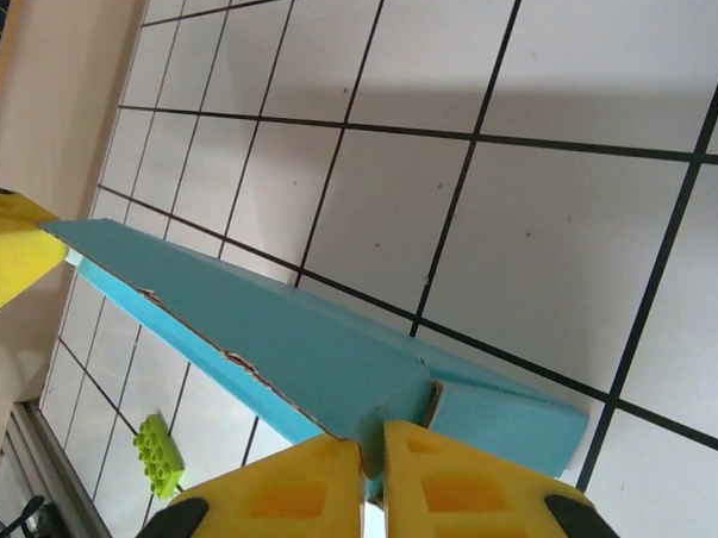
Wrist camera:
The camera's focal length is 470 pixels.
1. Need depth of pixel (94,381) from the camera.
508 millimetres
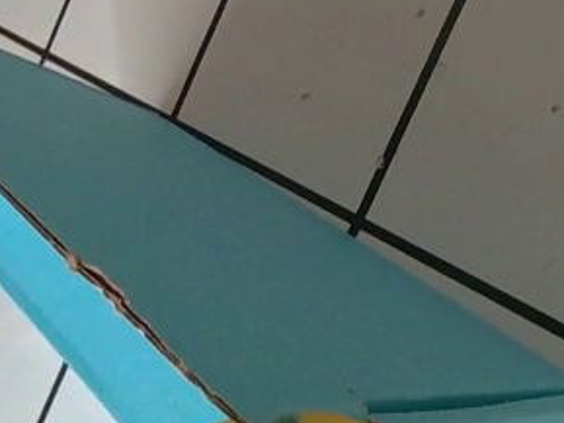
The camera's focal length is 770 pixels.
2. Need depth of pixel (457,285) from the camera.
237 millimetres
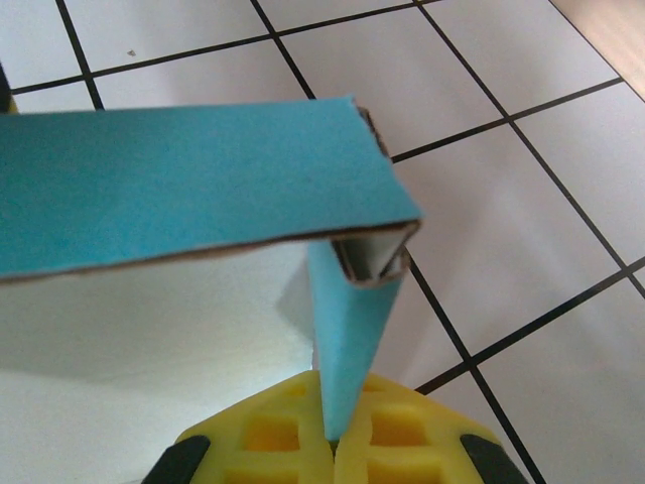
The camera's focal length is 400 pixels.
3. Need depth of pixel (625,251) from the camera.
198 millimetres
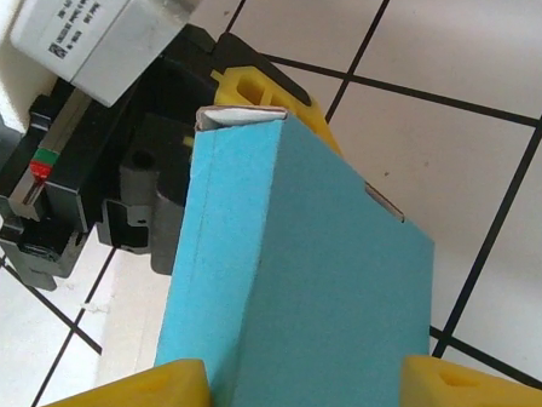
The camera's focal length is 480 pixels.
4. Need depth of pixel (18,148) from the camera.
126 millimetres
